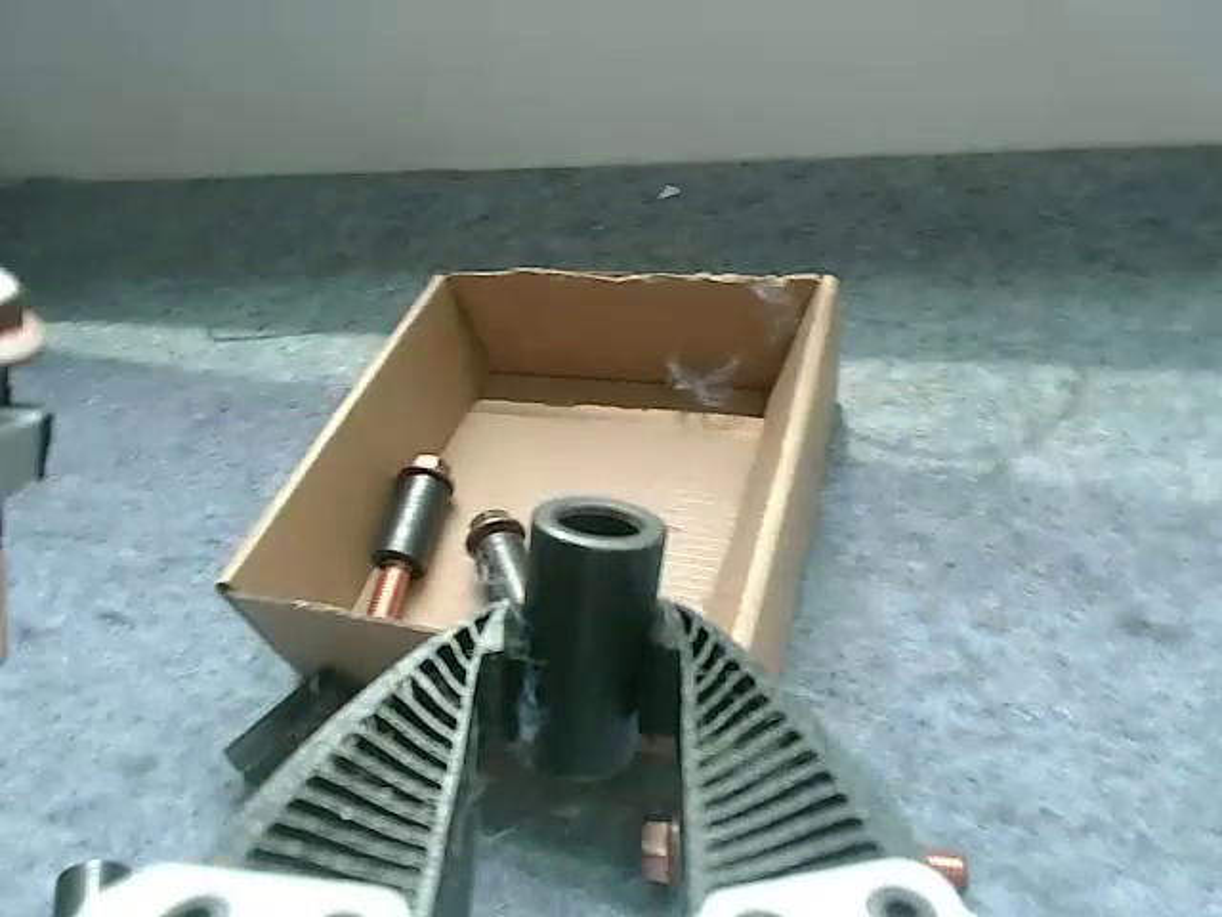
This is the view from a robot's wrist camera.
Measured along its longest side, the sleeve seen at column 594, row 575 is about 37 millimeters.
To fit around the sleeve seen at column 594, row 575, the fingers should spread 15 millimeters.
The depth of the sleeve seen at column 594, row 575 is 102 millimeters.
